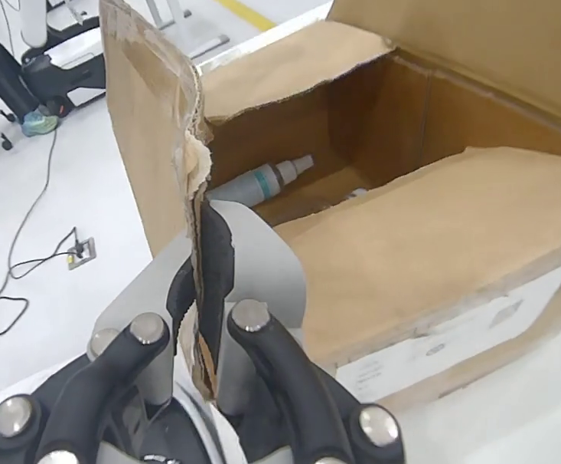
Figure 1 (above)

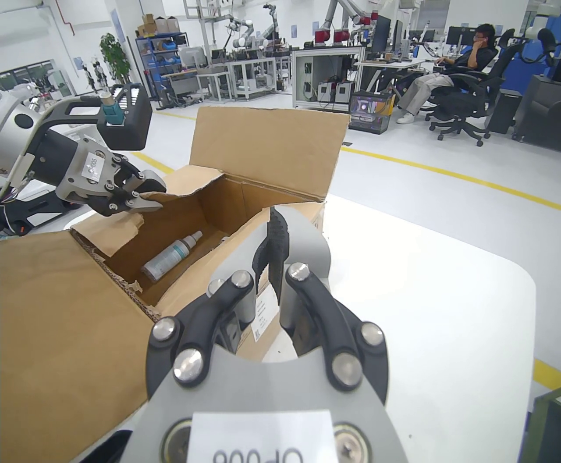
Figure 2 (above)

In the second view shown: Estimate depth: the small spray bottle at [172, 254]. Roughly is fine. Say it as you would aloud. Thirty-eight centimetres.
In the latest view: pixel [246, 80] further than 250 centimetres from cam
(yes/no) Yes.
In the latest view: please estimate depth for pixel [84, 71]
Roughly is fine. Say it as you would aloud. Five hundred seventeen centimetres.
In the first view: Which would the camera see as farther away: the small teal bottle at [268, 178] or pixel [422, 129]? The small teal bottle at [268, 178].
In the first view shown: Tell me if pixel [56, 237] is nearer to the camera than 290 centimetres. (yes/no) Yes.
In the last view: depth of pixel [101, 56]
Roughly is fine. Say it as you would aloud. Five hundred twenty-one centimetres.
